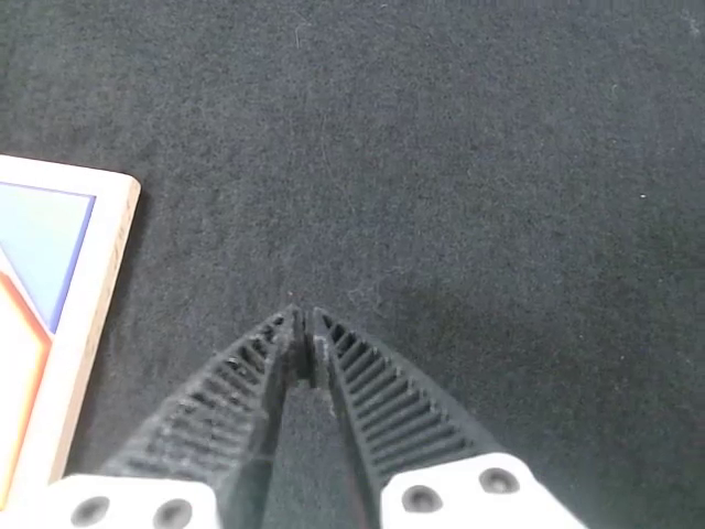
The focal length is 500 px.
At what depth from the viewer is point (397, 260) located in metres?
0.176

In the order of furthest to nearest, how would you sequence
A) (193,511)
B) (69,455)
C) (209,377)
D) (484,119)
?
(484,119) → (69,455) → (209,377) → (193,511)

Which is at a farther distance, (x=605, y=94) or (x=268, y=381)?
(x=605, y=94)

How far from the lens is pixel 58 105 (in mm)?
189

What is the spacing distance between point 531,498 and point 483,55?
0.563ft

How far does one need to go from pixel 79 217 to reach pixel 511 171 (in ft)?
0.507

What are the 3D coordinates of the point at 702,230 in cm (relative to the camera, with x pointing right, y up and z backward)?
(12.9, 0.9, -18.2)

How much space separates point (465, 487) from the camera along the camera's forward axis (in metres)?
0.076

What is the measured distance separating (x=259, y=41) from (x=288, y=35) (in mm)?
12

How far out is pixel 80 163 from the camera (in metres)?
0.183

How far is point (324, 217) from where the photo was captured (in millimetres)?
180

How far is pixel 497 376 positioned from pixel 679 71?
0.144 meters

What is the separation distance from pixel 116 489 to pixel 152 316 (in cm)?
10.2

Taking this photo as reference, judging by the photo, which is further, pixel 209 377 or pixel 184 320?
pixel 184 320

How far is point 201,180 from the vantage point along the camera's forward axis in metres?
0.183

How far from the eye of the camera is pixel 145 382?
0.164 meters

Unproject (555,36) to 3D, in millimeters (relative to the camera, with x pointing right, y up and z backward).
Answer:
(84, 88, -202)

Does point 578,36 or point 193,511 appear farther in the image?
point 578,36

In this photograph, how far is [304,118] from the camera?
0.623ft

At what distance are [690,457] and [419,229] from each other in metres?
0.115

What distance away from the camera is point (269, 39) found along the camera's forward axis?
0.198 m

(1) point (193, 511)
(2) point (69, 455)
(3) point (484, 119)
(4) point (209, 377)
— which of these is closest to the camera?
(1) point (193, 511)

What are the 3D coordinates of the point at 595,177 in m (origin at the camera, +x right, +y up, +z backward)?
(0.092, 0.029, -0.186)
